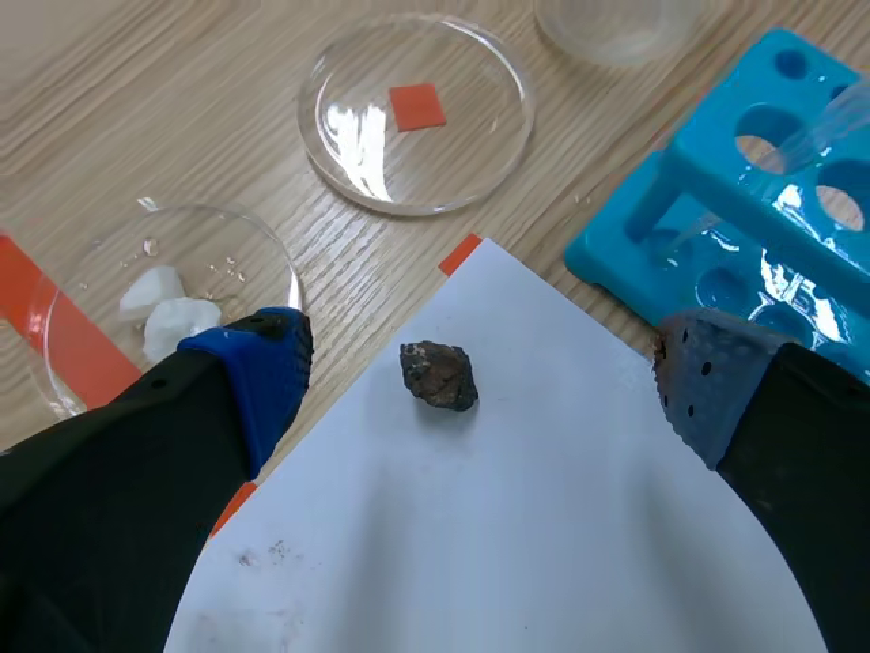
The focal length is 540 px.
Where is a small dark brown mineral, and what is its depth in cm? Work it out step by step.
Pixel: (438, 374)
Edges: (431, 342), (445, 408)
Apparent span = √((445 − 431)² + (408 − 342)²) = 67 px
Actual span ≈ 2.1 cm
Depth = focal length × actual span / apparent span = 540 × 2.1 / 67 = 16.9 cm
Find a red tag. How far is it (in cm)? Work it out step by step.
Pixel: (415, 110)
Edges: (392, 110), (441, 103)
Apparent span = √((441 − 392)² + (110 − 103)²) = 49 px
Actual span ≈ 2.0 cm
Depth = focal length × actual span / apparent span = 540 × 2.0 / 49 = 22.0 cm
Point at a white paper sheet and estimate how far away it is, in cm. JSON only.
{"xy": [544, 546], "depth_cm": 16.6}
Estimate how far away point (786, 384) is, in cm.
8.2
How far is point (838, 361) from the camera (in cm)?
16.9
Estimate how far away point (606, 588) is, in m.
0.163
